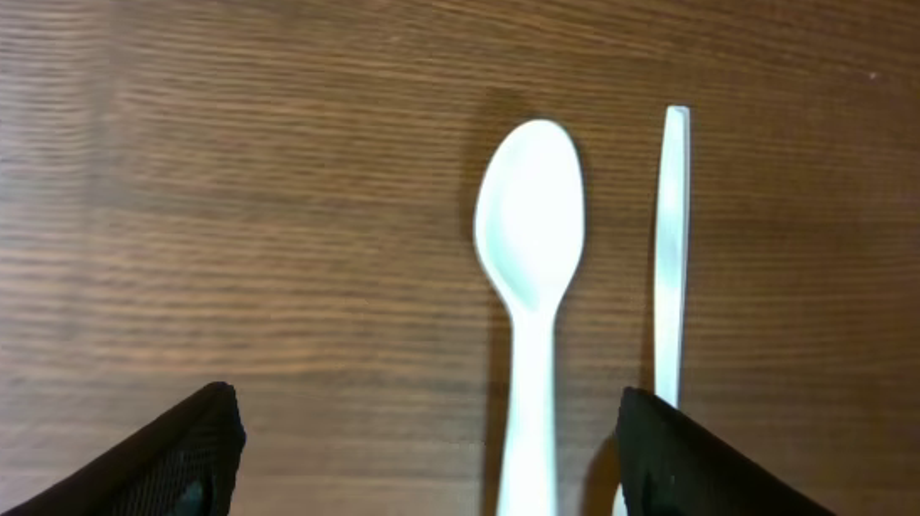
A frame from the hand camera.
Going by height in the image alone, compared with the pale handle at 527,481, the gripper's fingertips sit higher.
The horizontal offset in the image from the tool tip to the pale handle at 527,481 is 1.2 inches to the right.
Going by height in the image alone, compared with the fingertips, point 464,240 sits higher.
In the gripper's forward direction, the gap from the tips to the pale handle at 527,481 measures 1.6 inches.
